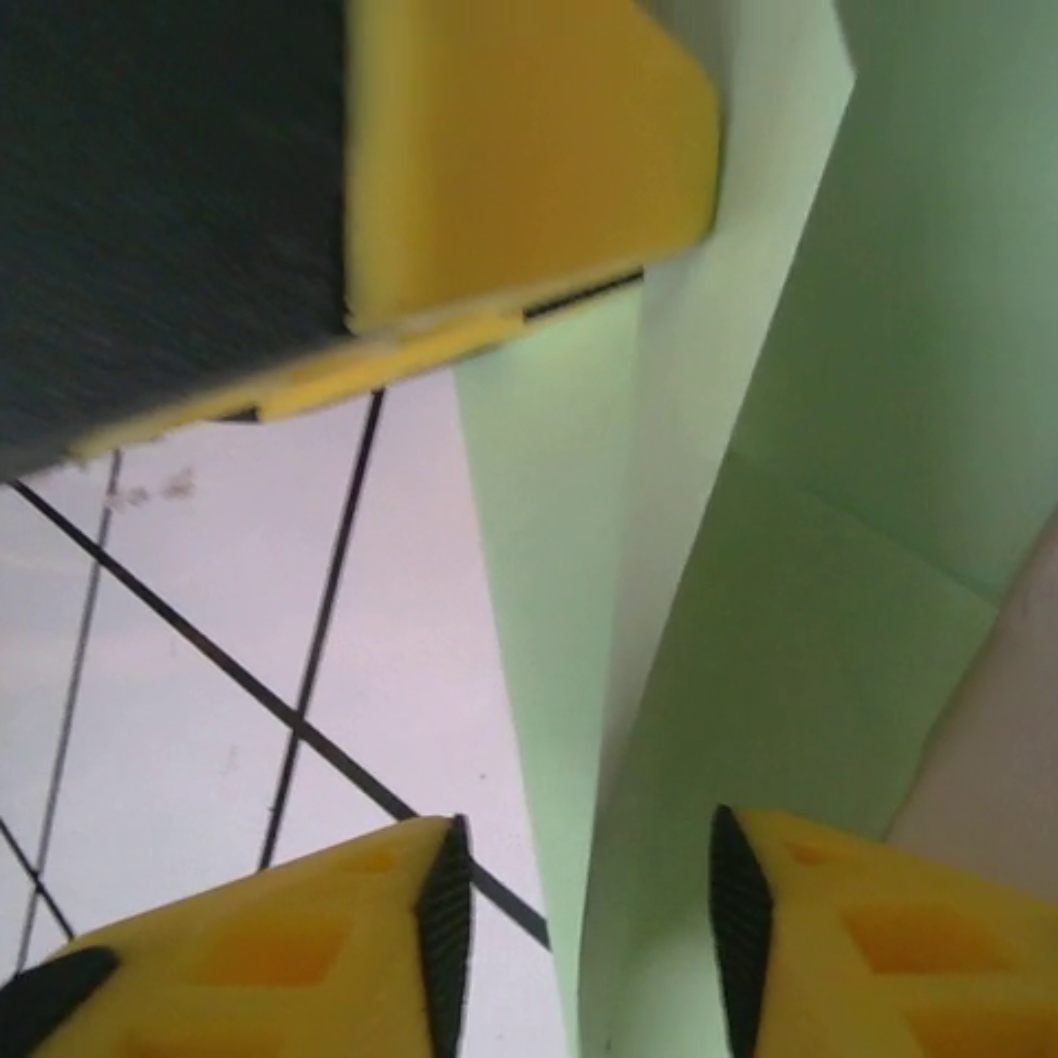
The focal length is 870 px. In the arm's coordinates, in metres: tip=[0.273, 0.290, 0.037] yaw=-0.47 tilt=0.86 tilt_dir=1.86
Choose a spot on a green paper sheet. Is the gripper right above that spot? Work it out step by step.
Green paper sheet: pixel (1039, 166)
Where the gripper would land: (714, 821)
Error right in the picture ≈ 0.044 m
Error up in the picture ≈ 0.072 m
Picture right, in the arm's axes = (cos(yaw), sin(yaw)) = (cos(-0.47), sin(-0.47)) = (0.892, -0.453)
Picture up, in the arm's axes = (-sin(yaw), cos(yaw)) = (0.453, 0.892)
Move = error right × picture right + error up × picture up = 0.044 × (0.892, -0.453) + 0.072 × (0.453, 0.892) = (0.072, 0.044) m
Goal = tip + move = (0.273, 0.290) + (0.072, 0.044) = (0.345, 0.334) m
Distance to move = √(0.072² + 0.044²) = 0.084 m
Lined up (within 0.02 m)? 0.084 ≥ 0.02, so no
